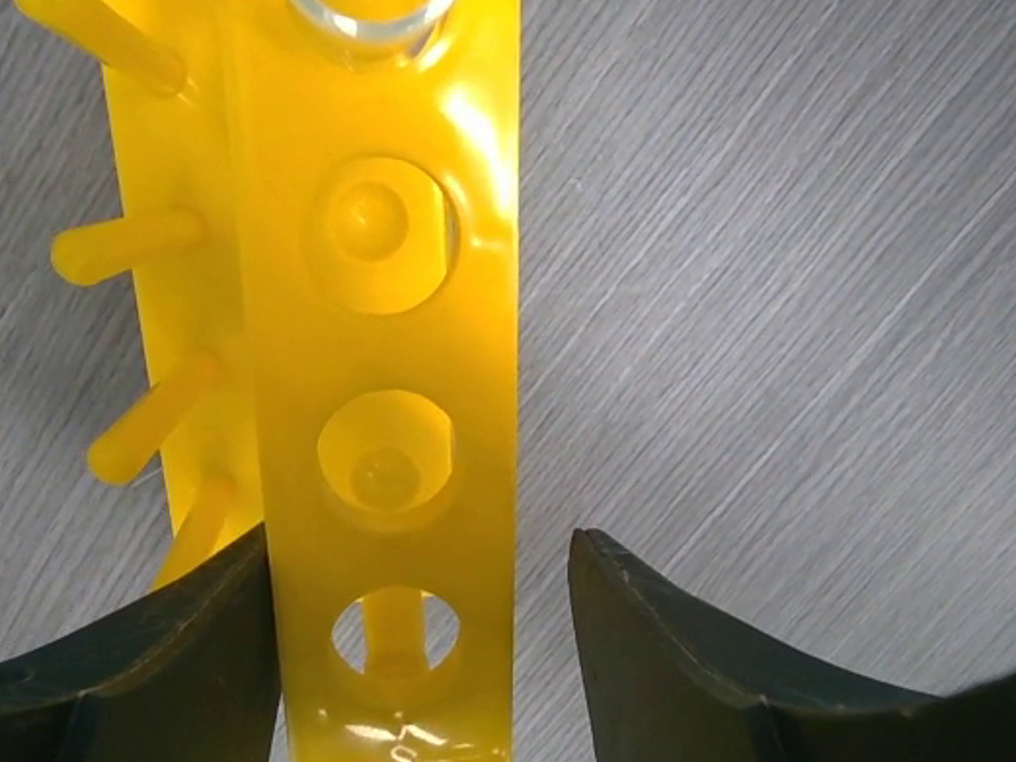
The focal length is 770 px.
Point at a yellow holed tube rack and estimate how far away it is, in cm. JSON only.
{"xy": [371, 100], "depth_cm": 9.9}
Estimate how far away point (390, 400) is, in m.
0.11
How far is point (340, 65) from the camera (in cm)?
9.7
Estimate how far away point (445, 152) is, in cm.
10.2
